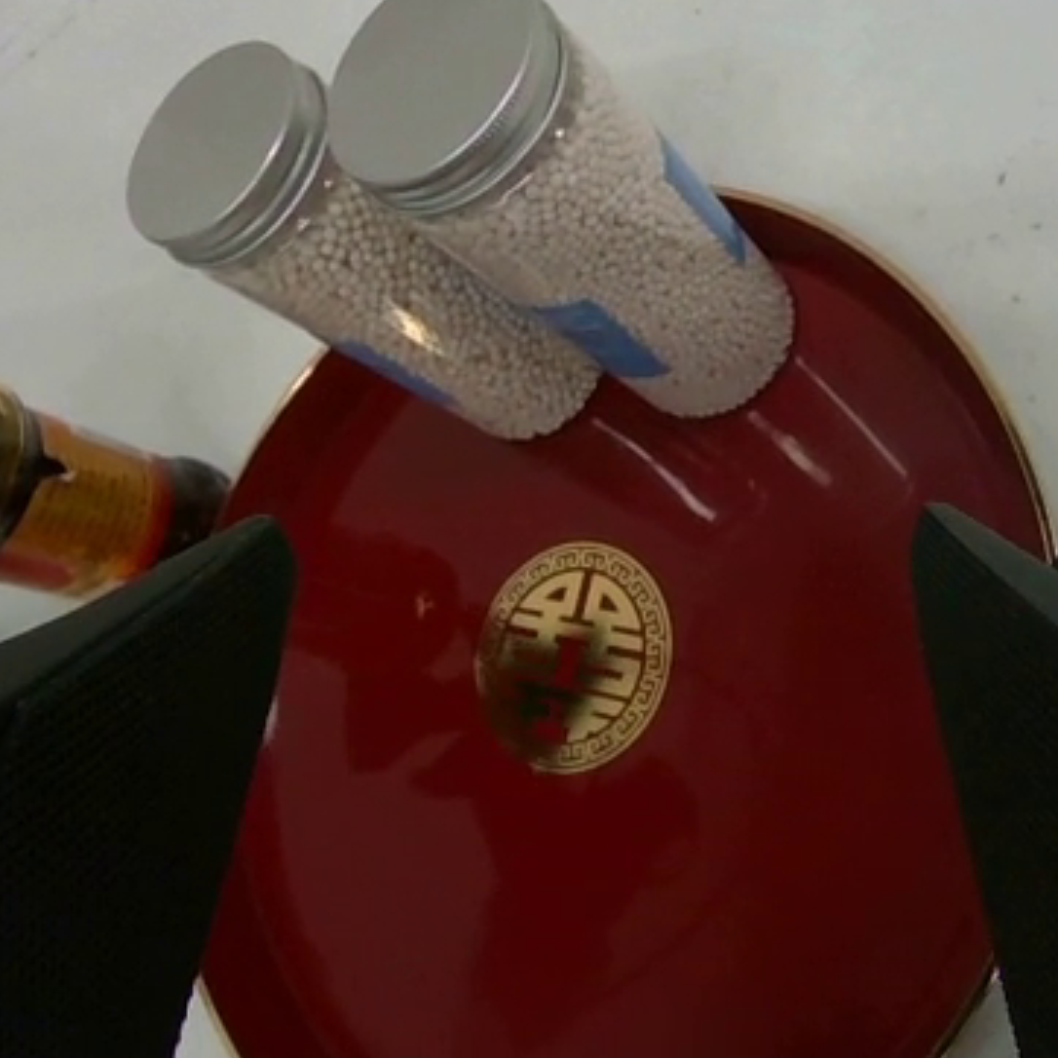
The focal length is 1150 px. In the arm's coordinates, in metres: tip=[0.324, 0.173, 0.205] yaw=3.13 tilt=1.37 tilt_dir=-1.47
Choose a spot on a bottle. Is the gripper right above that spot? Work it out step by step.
Bottle: pixel (477, 121)
Where the gripper would land: (974, 744)
Offset right in the image: about -0.045 m
Offset up in the image: about 0.106 m
Image right, in the arm's axes = (cos(yaw), sin(yaw)) = (cos(3.13), sin(3.13)) = (-1.000, 0.012)
Image up, in the arm's axes = (-sin(yaw), cos(yaw)) = (-0.012, -1.000)
Move = offset right * image right + offset up * image up = -0.045 * (-1.000, 0.012) + 0.106 * (-0.012, -1.000) = (0.044, -0.107) m
Target = tip + move = (0.324, 0.173) + (0.044, -0.107) = (0.368, 0.066) m
Length of the move = sqrt(0.044^2 + (-0.107)^2) = 0.116 m
Lined up (within 0.02 m)? 0.116 >= 0.02, so no
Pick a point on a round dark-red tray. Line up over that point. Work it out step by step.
Round dark-red tray: pixel (732, 895)
Where the gripper would land: (974, 744)
Offset right in the image: about -0.070 m
Offset up in the image: about -0.033 m
Image right, in the arm's axes = (cos(yaw), sin(yaw)) = (cos(3.13), sin(3.13)) = (-1.000, 0.012)
Image up, in the arm's axes = (-sin(yaw), cos(yaw)) = (-0.012, -1.000)
Move = offset right * image right + offset up * image up = -0.070 * (-1.000, 0.012) + (-0.033) * (-0.012, -1.000) = (0.070, 0.032) m
Target = tip + move = (0.324, 0.173) + (0.070, 0.032) = (0.394, 0.205) m
Length of the move = sqrt(0.070^2 + 0.032^2) = 0.077 m
Lined up already (within 0.02 m)? 0.077 >= 0.02, so no
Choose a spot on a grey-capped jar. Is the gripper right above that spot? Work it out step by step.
Grey-capped jar: pixel (238, 188)
Where the gripper would land: (974, 744)
Offset right in the image: about -0.114 m
Offset up in the image: about 0.114 m
Image right, in the arm's axes = (cos(yaw), sin(yaw)) = (cos(3.13), sin(3.13)) = (-1.000, 0.012)
Image up, in the arm's axes = (-sin(yaw), cos(yaw)) = (-0.012, -1.000)
Move = offset right * image right + offset up * image up = -0.114 * (-1.000, 0.012) + 0.114 * (-0.012, -1.000) = (0.113, -0.115) m
Target = tip + move = (0.324, 0.173) + (0.113, -0.115) = (0.437, 0.058) m
Length of the move = sqrt(0.113^2 + (-0.115)^2) = 0.161 m
Lined up (within 0.02 m)? 0.161 >= 0.02, so no
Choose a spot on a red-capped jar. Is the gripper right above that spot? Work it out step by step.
Red-capped jar: pixel (18, 495)
Where the gripper would land: (974, 744)
Offset right in the image: about -0.263 m
Offset up in the image: about 0.085 m
Image right, in the arm's axes = (cos(yaw), sin(yaw)) = (cos(3.13), sin(3.13)) = (-1.000, 0.012)
Image up, in the arm's axes = (-sin(yaw), cos(yaw)) = (-0.012, -1.000)
Move = offset right * image right + offset up * image up = -0.263 * (-1.000, 0.012) + 0.085 * (-0.012, -1.000) = (0.262, -0.088) m
Target = tip + move = (0.324, 0.173) + (0.262, -0.088) = (0.586, 0.085) m
Length of the move = sqrt(0.262^2 + (-0.088)^2) = 0.276 m
Lined up (within 0.02 m)? 0.276 >= 0.02, so no
